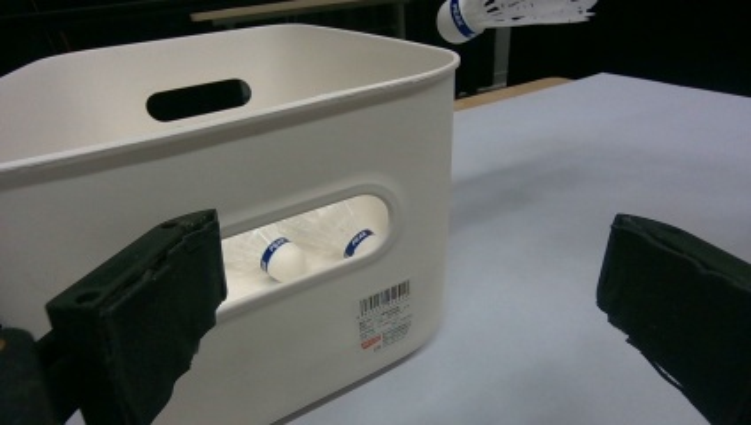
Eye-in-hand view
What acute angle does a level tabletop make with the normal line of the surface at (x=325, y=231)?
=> 83°
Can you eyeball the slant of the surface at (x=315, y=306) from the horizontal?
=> 90°
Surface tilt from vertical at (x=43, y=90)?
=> 0°
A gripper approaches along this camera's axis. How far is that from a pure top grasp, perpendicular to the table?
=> 58°
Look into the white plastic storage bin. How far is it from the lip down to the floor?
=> 6 in
